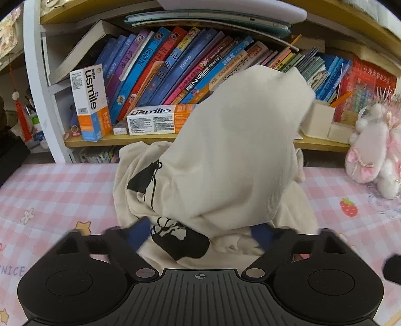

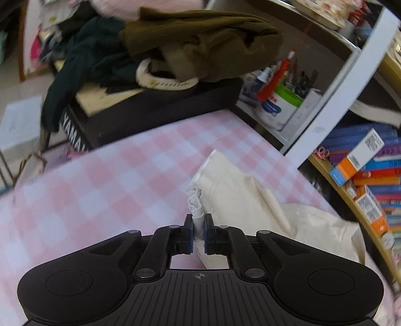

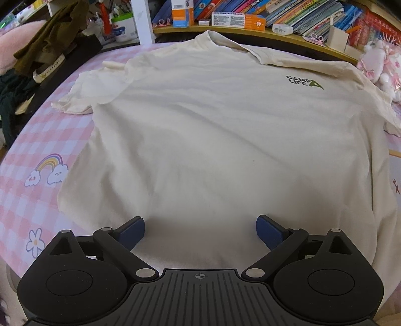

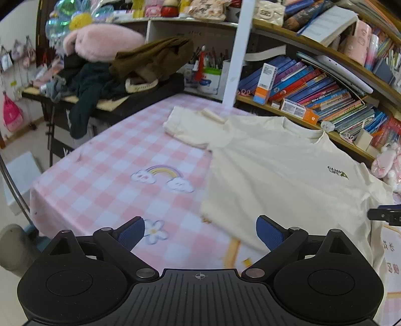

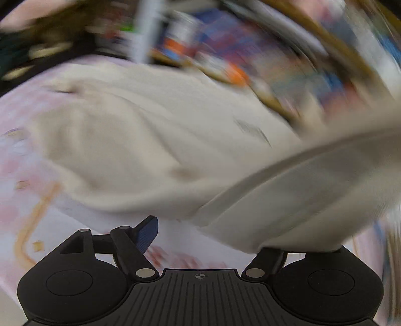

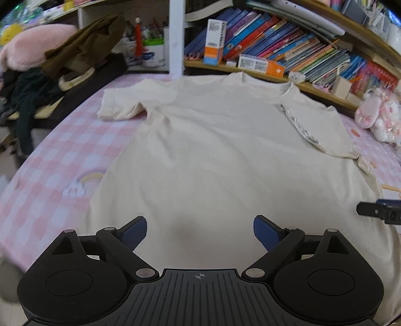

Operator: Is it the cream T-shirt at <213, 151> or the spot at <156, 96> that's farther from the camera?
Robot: spot at <156, 96>
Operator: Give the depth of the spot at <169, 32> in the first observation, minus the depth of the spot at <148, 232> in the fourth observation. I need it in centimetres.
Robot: 5.2
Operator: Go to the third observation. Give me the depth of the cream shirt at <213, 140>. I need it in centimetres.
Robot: 20.6
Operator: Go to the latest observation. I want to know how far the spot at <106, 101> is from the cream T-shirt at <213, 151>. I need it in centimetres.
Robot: 29.2
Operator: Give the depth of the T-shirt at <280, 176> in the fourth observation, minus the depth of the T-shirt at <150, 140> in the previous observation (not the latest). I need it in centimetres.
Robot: 9.6
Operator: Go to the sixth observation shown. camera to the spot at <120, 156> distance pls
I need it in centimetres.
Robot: 26.1
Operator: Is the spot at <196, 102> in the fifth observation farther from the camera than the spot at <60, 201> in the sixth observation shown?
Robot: yes
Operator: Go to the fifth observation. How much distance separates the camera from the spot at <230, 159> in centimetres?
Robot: 29.9
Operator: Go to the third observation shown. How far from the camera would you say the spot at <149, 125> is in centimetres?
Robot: 22.4
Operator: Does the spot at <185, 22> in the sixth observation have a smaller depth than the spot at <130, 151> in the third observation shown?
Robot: no
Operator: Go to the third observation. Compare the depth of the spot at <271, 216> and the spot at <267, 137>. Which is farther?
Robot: spot at <267, 137>
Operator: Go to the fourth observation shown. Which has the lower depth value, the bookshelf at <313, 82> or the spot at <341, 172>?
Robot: spot at <341, 172>
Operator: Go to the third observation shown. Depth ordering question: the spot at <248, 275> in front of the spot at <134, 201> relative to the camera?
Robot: yes
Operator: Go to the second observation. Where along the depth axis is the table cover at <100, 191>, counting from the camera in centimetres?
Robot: 17.0
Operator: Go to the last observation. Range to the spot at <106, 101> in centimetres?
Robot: 37.9
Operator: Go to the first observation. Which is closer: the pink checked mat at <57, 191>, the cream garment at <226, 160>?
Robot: cream garment
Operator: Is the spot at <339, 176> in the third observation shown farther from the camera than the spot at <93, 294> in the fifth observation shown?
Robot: yes
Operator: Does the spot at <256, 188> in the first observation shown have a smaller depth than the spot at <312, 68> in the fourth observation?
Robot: yes
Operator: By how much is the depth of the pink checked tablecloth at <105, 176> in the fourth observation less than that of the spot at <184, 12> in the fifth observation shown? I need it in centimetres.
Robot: 13.0
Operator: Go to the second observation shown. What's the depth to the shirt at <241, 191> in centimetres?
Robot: 24.4
